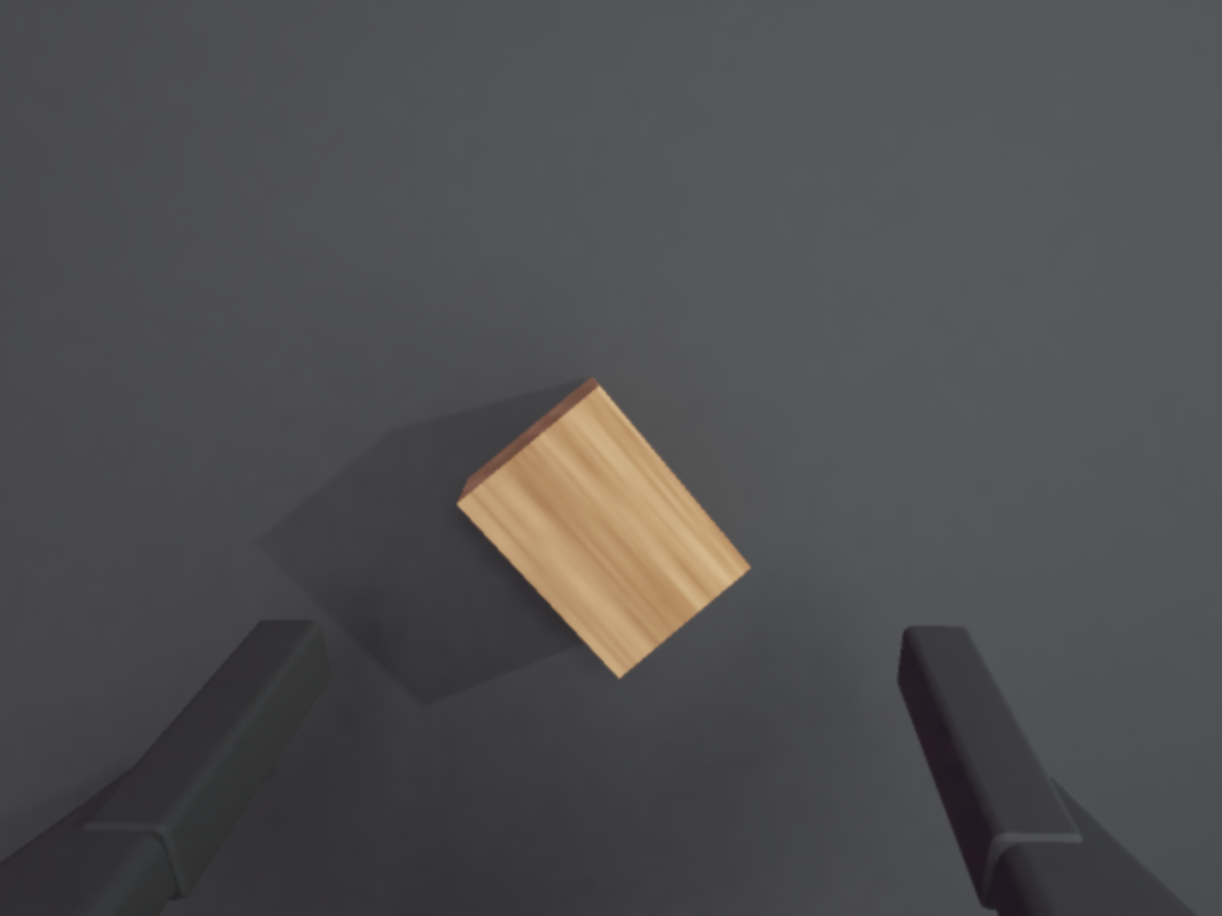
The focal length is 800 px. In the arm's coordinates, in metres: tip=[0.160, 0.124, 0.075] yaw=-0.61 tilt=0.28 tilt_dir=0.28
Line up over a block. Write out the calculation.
Block: at (603, 528)
Spot straight below the gripper: (598, 581)
Offset right in the image: about 0.001 m
Offset up in the image: about 0.009 m
Image right, in the arm's axes = (cos(yaw), sin(yaw)) = (cos(-0.61), sin(-0.61)) = (0.820, -0.573)
Image up, in the arm's axes = (-sin(yaw), cos(yaw)) = (0.573, 0.820)
Move = offset right * image right + offset up * image up = 0.001 * (0.820, -0.573) + 0.009 * (0.573, 0.820) = (0.006, 0.007) m
Goal = tip + move = (0.160, 0.124) + (0.006, 0.007) = (0.166, 0.131) m
Length of the move = sqrt(0.006^2 + 0.007^2) = 0.009 m
Already lined up (within 0.02 m)? 0.009 < 0.02, so yes
